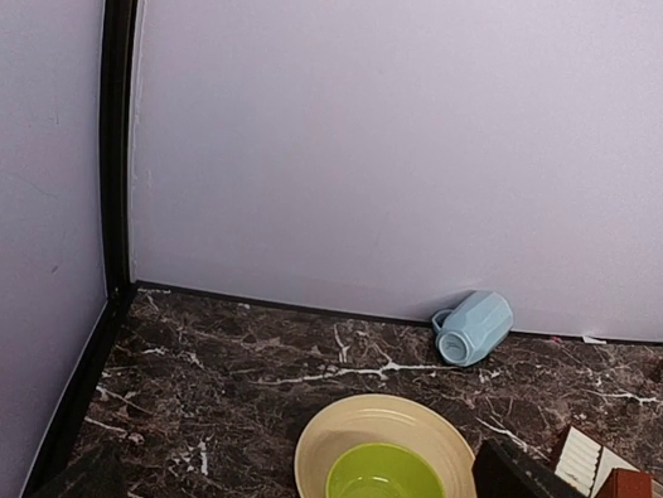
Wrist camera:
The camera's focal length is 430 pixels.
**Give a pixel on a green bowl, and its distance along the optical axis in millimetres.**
x=385, y=496, 368 millimetres

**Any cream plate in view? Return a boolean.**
true

